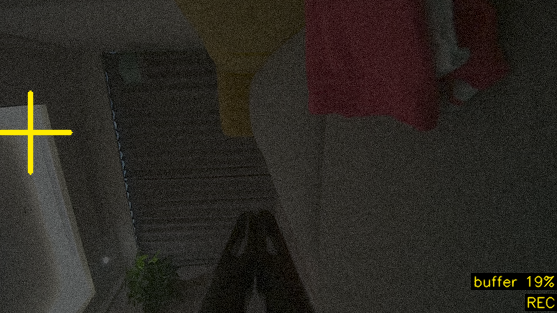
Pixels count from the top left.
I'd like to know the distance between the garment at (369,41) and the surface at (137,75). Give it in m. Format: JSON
{"value_m": 3.22}
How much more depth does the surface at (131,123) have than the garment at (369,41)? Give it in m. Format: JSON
{"value_m": 3.34}
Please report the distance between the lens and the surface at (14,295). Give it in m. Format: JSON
{"value_m": 1.90}
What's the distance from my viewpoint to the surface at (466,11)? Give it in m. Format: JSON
{"value_m": 0.13}
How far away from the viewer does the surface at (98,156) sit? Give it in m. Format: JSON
{"value_m": 3.49}
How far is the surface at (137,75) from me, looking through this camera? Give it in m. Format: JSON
{"value_m": 2.92}
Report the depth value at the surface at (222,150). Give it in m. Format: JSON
{"value_m": 3.72}
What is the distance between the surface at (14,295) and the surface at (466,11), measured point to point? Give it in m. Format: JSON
{"value_m": 3.02}
